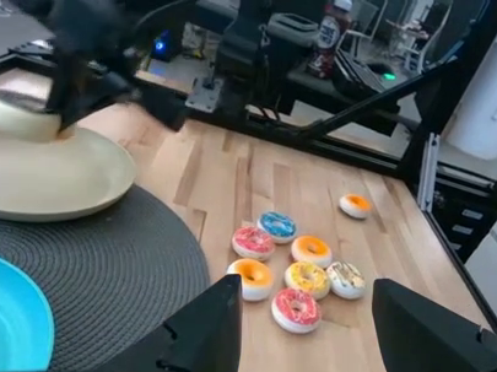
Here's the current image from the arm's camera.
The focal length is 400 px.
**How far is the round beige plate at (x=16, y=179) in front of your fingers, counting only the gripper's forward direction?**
30.1 centimeters

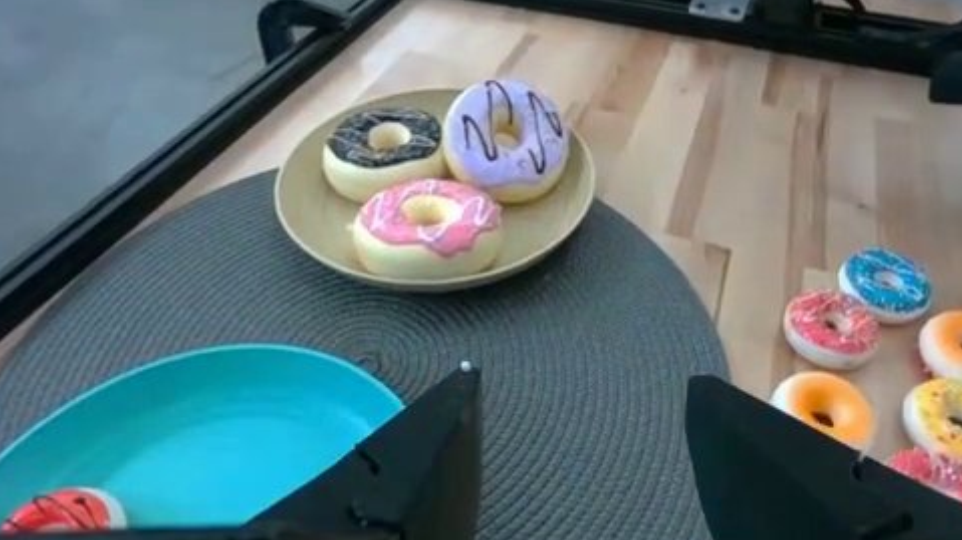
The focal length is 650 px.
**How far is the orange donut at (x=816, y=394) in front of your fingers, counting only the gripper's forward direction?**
17.9 centimeters

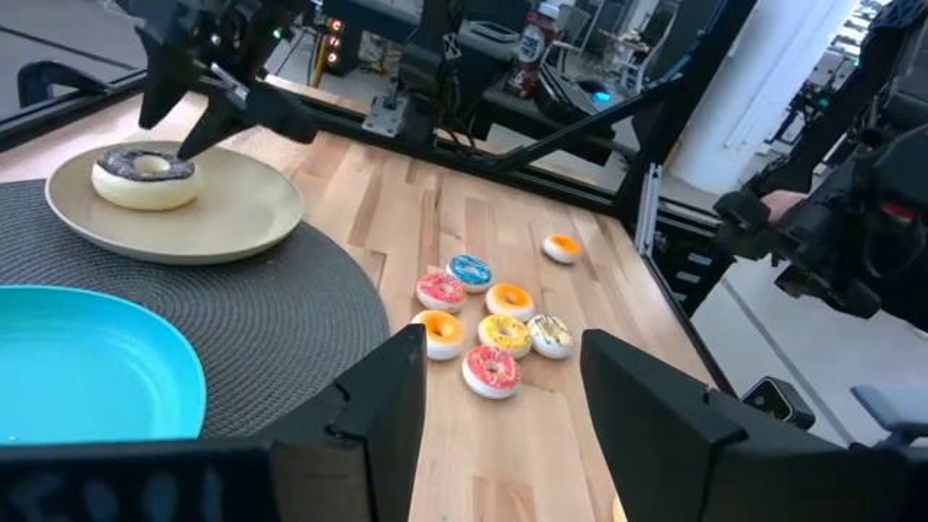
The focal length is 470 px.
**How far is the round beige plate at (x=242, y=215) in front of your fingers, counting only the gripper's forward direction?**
33.8 centimeters

